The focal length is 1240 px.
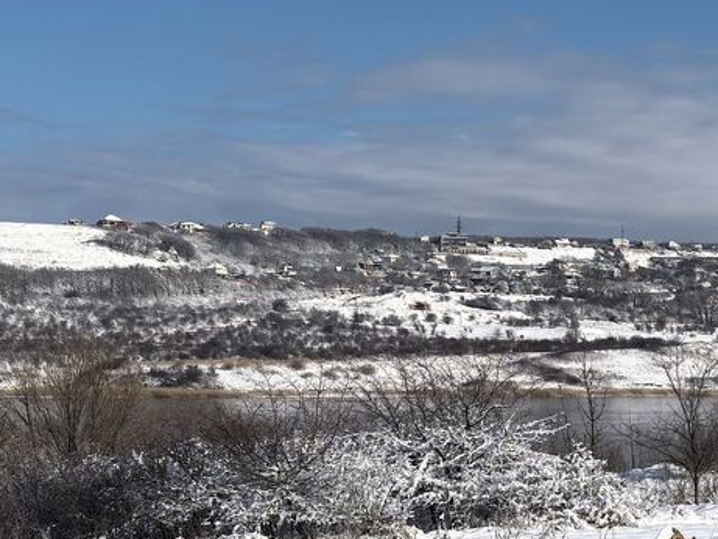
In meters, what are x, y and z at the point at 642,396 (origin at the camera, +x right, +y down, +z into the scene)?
(12.45, 5.64, 53.54)

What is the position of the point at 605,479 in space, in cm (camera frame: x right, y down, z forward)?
(291, 251, 1449)

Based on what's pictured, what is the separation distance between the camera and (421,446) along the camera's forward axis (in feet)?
47.2

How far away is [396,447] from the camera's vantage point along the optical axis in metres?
14.4

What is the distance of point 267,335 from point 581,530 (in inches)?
2561

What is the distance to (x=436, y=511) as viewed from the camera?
45.7 feet

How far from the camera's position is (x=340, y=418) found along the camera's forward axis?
17287 millimetres

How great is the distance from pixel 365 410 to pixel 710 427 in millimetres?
7235

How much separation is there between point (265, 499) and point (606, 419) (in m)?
27.3

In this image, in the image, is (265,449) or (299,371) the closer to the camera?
(265,449)

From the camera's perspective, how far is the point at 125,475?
15.5m

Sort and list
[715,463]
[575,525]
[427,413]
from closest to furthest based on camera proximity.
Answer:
[575,525] → [427,413] → [715,463]

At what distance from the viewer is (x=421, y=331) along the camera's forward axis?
8064 cm

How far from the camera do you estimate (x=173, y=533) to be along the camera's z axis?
14.3 m

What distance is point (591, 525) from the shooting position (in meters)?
12.5

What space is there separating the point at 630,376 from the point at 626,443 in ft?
91.3

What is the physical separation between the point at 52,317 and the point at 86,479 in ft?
229

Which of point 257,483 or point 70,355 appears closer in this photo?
point 257,483

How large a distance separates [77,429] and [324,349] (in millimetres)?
44749

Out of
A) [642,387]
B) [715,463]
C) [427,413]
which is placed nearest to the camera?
[427,413]

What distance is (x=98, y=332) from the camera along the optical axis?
3033 inches

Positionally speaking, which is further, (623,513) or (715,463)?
(715,463)

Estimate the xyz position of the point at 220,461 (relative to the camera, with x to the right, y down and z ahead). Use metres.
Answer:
(-1.53, 2.20, 14.66)
